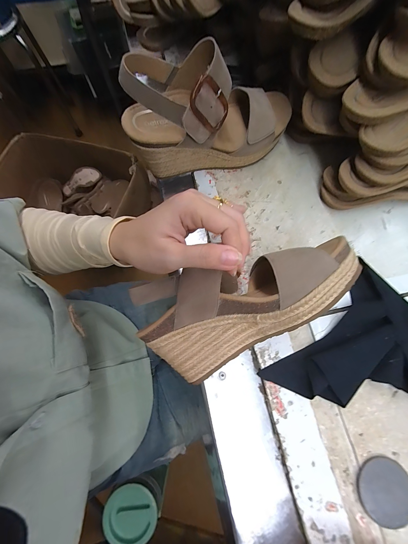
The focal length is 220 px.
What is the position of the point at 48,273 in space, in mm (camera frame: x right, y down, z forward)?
(-198, 2, 286)

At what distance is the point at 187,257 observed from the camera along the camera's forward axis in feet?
0.564

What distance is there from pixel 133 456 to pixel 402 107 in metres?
0.569

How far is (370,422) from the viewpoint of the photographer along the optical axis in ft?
0.818

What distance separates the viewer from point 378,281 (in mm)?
294

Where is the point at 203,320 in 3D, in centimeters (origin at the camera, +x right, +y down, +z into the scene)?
(-0.1, 5.2, 23.6)

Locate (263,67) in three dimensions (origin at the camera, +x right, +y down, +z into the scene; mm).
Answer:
(93, -319, 351)

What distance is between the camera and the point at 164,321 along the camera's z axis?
0.750 feet

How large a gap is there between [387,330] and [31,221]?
0.433 meters

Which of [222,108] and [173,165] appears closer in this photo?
[222,108]

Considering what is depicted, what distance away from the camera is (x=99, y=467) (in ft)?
1.008

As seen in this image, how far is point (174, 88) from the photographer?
0.270 metres

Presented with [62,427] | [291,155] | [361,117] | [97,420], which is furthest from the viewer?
[291,155]

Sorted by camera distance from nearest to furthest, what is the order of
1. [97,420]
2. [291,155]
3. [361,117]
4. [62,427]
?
[62,427] → [361,117] → [97,420] → [291,155]

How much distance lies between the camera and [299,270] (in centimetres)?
19.9

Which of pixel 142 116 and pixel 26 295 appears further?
pixel 142 116

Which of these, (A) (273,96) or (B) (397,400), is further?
(A) (273,96)

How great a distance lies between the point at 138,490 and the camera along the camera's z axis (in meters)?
0.666

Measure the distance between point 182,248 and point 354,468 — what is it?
0.960 ft

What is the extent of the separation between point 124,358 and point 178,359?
15.8cm

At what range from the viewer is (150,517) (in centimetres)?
64.2

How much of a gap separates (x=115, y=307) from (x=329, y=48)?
1.563ft
